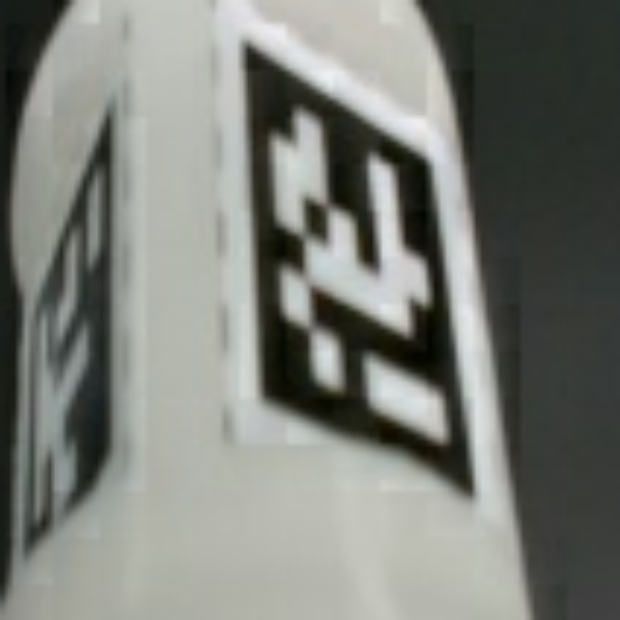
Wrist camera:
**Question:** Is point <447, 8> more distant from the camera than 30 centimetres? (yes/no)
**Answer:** No

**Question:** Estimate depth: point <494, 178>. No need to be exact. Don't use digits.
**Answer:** Twenty-one centimetres

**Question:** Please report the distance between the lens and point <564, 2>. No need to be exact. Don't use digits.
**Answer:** Twenty-three centimetres

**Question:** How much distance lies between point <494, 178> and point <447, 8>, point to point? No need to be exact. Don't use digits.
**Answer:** Three centimetres

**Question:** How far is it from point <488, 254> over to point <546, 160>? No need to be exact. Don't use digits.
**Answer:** Two centimetres

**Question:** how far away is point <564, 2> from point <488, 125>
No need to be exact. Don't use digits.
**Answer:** Three centimetres

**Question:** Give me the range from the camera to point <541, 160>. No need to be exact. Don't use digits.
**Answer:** Twenty-one centimetres

